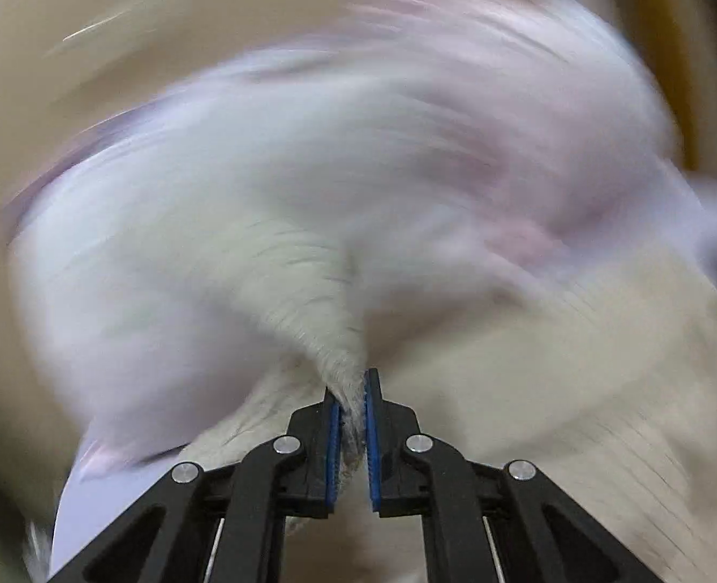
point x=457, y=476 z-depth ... 6.6cm.
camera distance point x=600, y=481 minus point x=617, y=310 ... -9.3cm.
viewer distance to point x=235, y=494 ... 5.8cm.
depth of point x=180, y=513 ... 5.1cm.
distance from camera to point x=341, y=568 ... 13.2cm.
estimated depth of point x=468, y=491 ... 6.0cm.
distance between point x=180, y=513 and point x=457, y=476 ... 6.3cm.
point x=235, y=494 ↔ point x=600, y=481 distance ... 18.3cm.
